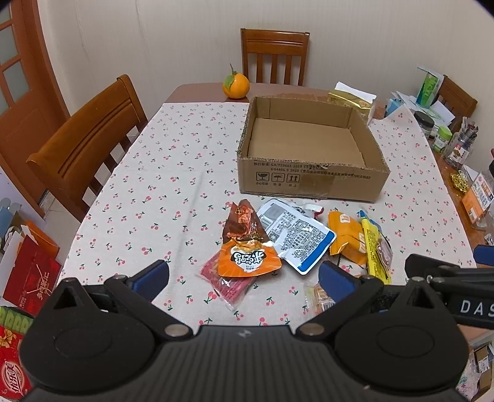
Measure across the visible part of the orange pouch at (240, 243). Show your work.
Actual size ≈ 6.7 cm
Endpoints: (219, 254), (265, 231)
Size in the image = √((265 - 219)² + (254 - 231)²) = 51 px
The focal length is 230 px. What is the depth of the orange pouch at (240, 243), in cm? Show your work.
Distance = focal length · actual size / size in the image = 230 · 6.7 / 51 = 30.2 cm
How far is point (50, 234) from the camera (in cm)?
117.5
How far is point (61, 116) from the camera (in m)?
1.335
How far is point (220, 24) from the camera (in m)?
0.991
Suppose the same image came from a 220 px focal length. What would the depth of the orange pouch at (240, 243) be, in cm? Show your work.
Distance = focal length · actual size / size in the image = 220 · 6.7 / 51 = 28.9 cm
